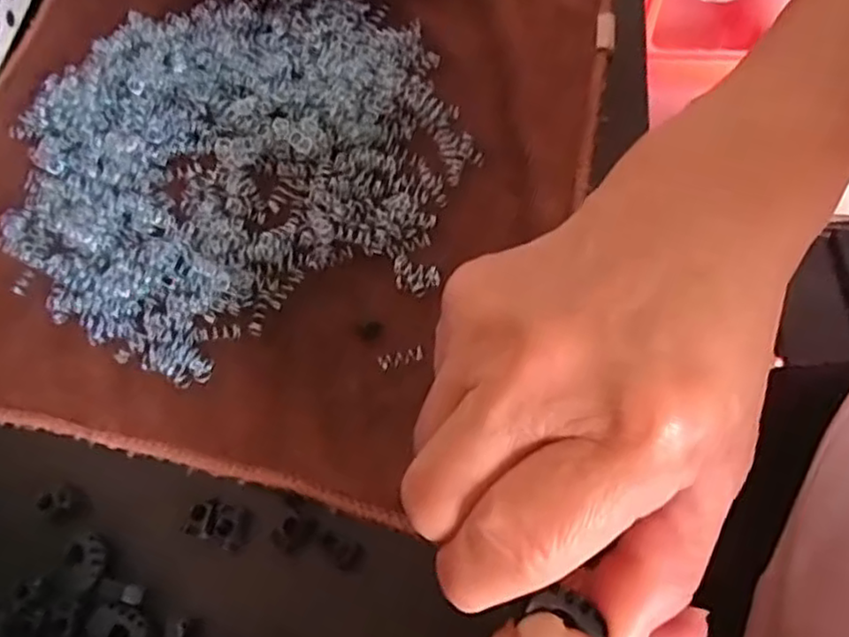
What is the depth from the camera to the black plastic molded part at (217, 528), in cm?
25.4
